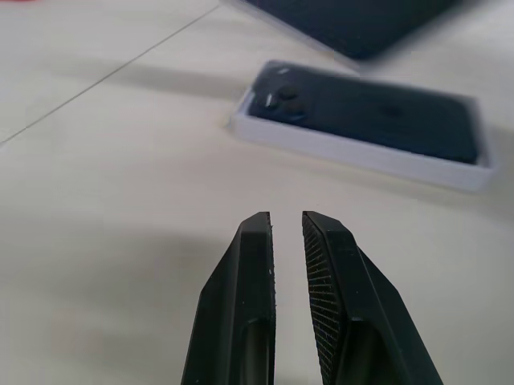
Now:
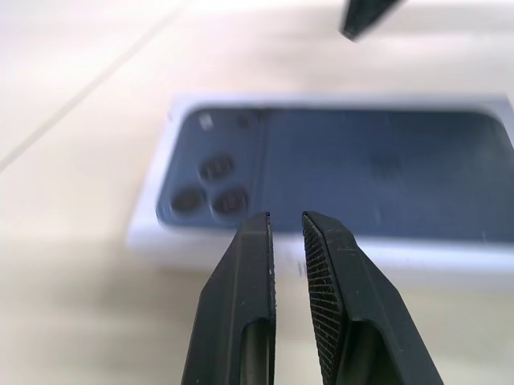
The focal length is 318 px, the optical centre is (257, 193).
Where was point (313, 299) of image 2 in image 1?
on the gripper
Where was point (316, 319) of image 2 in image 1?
on the gripper
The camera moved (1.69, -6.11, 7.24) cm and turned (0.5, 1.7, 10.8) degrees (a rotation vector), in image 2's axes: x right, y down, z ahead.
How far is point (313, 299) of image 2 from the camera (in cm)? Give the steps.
Same point in image 1: it moves with the camera, so can't triangulate
Depth by eye ≈ 7.8 cm
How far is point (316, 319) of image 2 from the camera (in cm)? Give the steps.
Same point in image 1: it moves with the camera, so can't triangulate
Depth by eye ≈ 7.5 cm
